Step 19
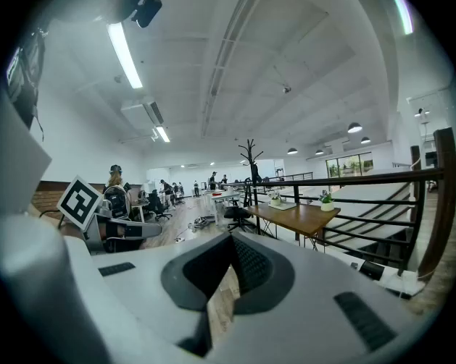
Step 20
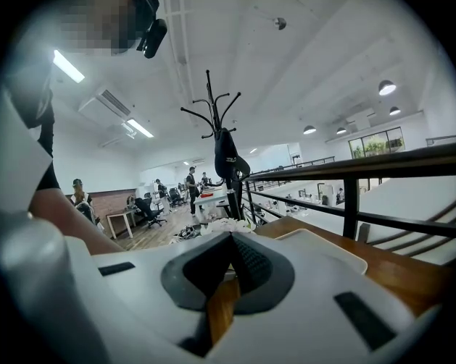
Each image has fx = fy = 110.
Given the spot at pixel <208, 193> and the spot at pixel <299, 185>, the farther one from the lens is the spot at pixel <299, 185>.
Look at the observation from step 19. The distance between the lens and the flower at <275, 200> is 1.30 metres.
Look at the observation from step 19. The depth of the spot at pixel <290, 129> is 4.66 metres.
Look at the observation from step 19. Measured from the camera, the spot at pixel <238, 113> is 3.59 metres away.
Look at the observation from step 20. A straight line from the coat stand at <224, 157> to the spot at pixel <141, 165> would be 5.03 metres long.
